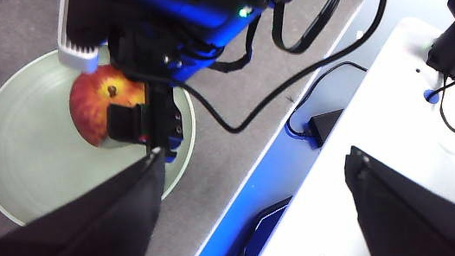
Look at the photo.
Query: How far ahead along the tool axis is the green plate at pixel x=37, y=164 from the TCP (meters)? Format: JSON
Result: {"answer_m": 0.22}
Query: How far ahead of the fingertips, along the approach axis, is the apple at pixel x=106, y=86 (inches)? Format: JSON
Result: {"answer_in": 8}
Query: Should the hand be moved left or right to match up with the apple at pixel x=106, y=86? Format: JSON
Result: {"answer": "left"}
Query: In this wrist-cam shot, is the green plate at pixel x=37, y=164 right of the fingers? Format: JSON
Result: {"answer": false}
